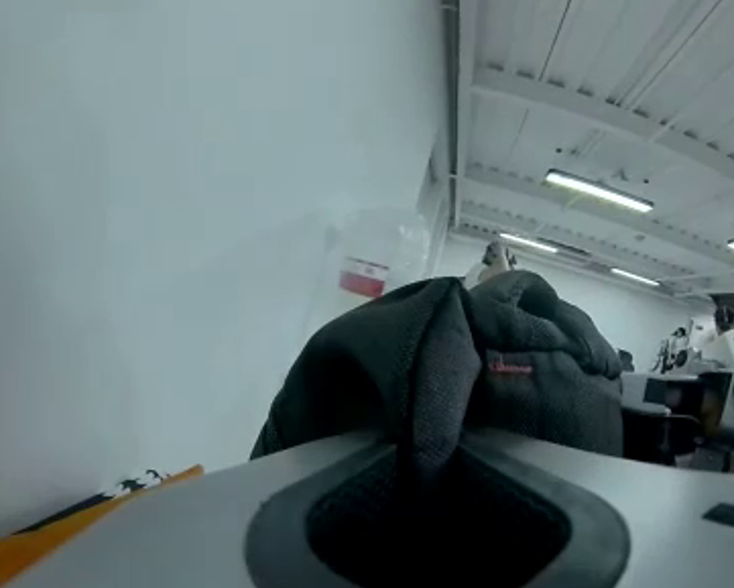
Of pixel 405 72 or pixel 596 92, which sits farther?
pixel 596 92

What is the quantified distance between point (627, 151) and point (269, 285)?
3.151 m

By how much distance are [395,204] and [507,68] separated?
142.9cm

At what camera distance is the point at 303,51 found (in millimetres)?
615

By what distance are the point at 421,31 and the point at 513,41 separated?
0.836 metres

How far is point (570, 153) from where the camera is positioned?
2.508 meters

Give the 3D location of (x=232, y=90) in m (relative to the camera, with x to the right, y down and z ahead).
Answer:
(-0.261, -0.367, 0.497)

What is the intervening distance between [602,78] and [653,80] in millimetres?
356

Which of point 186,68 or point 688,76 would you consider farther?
point 688,76

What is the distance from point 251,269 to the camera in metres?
0.737

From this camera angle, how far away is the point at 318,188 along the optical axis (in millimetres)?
910

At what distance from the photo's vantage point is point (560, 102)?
1.715 m

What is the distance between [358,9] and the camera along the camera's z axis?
28.17 inches

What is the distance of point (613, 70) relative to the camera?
1.329 meters

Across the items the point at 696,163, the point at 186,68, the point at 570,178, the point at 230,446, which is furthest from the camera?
the point at 570,178

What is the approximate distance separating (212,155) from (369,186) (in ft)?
2.798

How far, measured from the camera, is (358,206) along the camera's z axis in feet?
4.111

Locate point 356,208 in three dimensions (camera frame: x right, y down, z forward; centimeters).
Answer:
(-4.7, -34.7, 123.6)

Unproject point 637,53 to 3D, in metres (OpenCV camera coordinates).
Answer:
(1.580, -1.479, 1.106)

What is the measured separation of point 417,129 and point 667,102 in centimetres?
185.7

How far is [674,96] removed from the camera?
3.996 ft

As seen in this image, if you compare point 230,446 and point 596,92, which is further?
point 596,92

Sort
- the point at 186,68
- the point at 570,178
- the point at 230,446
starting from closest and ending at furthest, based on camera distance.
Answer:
the point at 186,68
the point at 230,446
the point at 570,178
